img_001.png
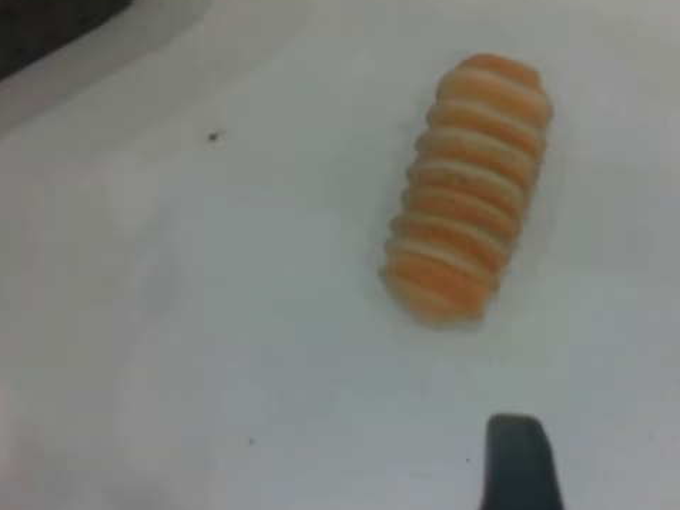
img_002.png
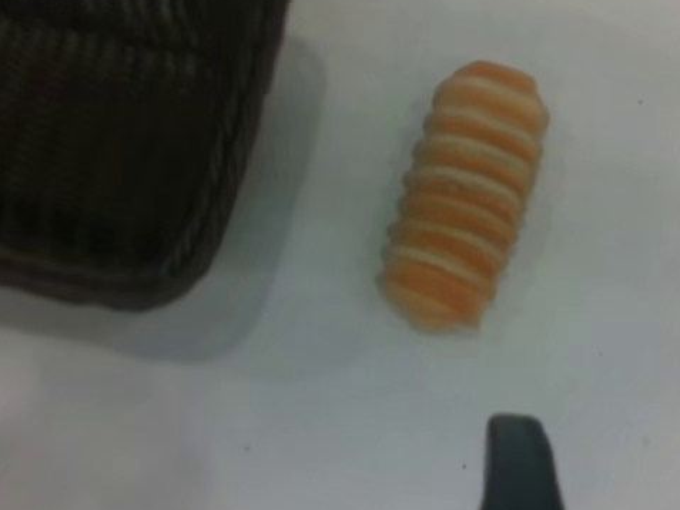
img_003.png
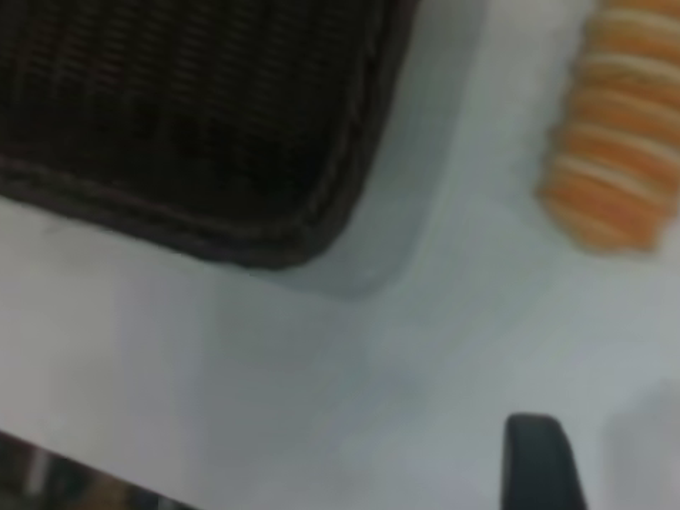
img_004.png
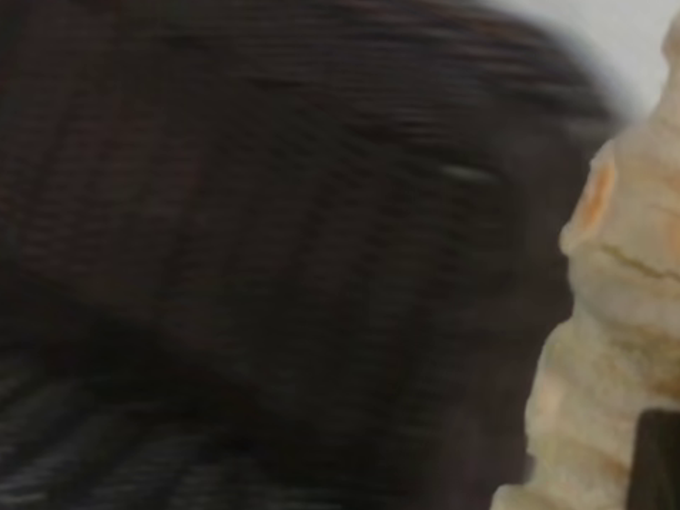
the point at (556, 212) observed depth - 29 centimeters
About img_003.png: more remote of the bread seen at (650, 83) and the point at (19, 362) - the point at (19, 362)
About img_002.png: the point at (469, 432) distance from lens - 42 centimeters
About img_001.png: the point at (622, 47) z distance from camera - 48 centimeters
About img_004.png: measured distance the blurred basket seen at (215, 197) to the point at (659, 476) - 24 centimeters
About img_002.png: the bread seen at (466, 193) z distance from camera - 42 centimeters
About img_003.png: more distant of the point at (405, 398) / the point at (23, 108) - the point at (23, 108)
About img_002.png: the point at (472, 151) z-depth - 43 centimeters
